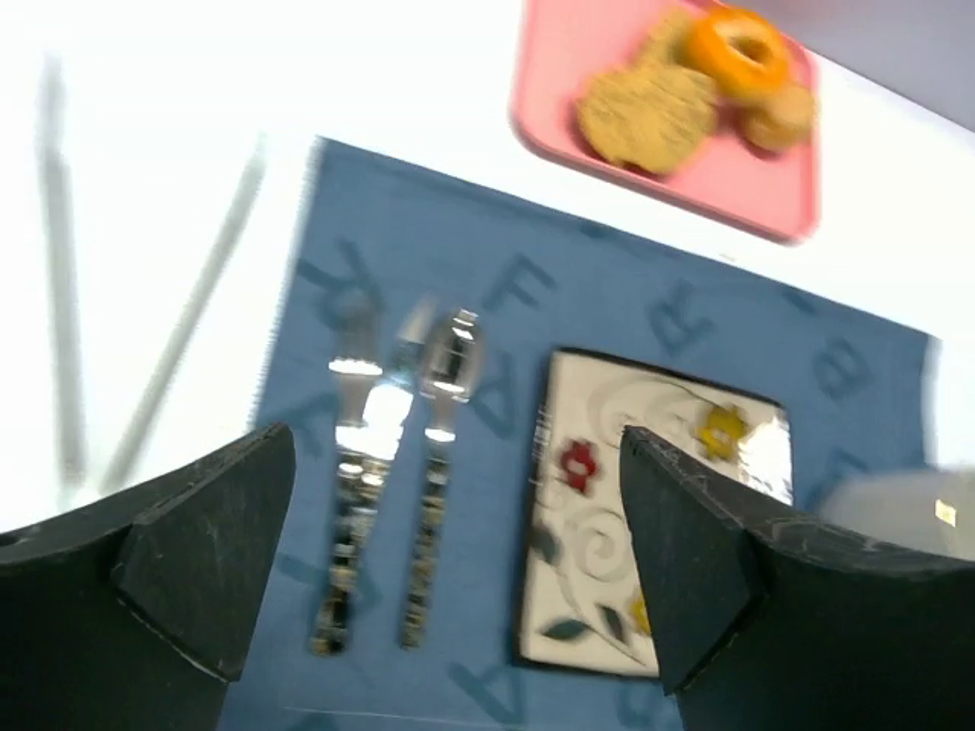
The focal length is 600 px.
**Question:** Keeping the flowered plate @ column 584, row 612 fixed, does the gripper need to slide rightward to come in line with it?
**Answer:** yes

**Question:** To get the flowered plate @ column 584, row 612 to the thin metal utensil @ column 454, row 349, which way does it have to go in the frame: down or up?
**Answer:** up

